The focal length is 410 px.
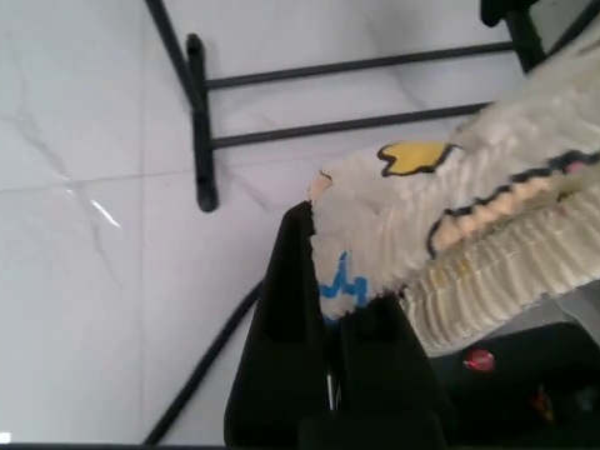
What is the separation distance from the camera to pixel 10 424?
613mm

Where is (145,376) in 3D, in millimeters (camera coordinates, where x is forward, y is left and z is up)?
(645, 252, -249)

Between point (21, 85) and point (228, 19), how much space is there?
17.90 inches

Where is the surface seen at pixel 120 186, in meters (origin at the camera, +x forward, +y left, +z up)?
(0.750, 0.339, 0.071)

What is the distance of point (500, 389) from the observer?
0.44 m

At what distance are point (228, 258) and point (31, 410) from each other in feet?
1.30

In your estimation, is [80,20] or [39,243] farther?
[80,20]

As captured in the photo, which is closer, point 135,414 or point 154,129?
point 135,414

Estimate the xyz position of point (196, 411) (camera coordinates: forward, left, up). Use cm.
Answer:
(63.4, 16.5, -29.9)

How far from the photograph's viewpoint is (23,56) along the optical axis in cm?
82.5

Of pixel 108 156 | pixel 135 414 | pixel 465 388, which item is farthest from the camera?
pixel 108 156

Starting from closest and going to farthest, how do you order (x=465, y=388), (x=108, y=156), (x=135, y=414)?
(x=465, y=388) < (x=135, y=414) < (x=108, y=156)

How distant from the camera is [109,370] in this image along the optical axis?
64.5cm

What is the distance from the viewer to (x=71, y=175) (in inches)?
29.57

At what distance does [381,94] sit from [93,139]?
58.7 centimetres

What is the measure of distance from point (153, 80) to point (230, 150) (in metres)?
0.23

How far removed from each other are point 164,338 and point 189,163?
32.7 centimetres

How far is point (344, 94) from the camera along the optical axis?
0.84 meters

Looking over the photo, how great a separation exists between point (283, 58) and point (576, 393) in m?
0.75

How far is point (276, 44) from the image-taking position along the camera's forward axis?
0.87 meters

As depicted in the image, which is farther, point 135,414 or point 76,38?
point 76,38

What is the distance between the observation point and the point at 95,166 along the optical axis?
75.9cm

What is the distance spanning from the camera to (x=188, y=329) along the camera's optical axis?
2.217 feet
